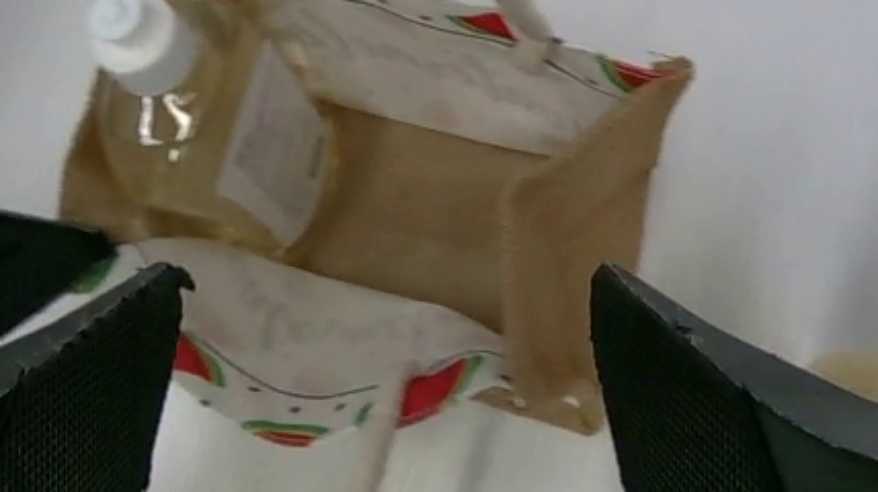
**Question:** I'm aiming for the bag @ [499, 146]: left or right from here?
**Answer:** Right.

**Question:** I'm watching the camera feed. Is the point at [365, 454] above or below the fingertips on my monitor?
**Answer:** Below.

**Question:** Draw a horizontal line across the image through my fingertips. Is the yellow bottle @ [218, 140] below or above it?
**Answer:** Above.

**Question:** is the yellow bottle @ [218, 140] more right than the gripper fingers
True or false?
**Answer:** False.

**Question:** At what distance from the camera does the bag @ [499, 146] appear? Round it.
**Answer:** 16 in.

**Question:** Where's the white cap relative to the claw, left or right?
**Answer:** Left.

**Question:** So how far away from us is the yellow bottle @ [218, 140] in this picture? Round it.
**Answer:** 12 in.

